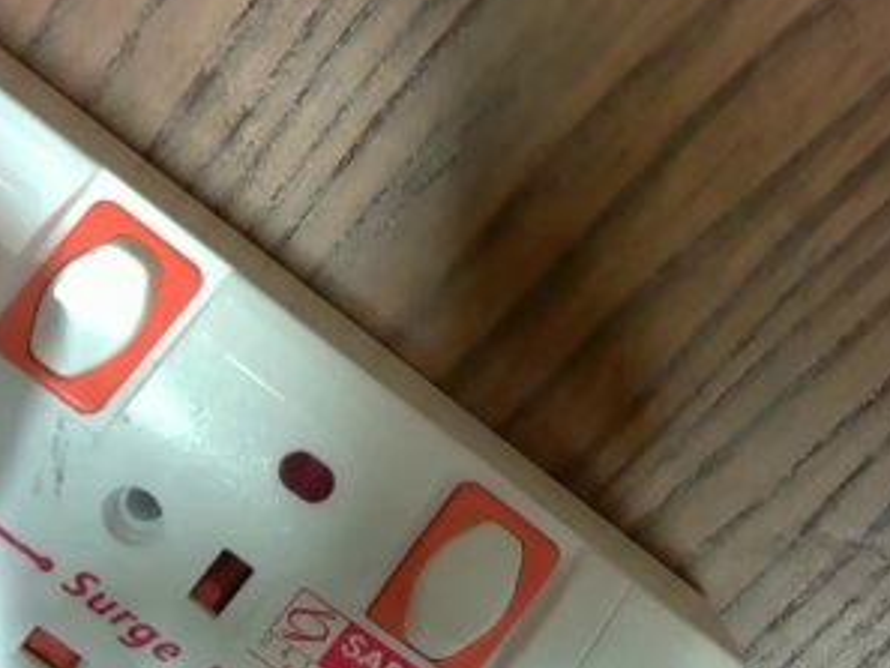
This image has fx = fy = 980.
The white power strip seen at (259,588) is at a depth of 12cm.
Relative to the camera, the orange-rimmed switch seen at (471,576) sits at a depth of 12cm.
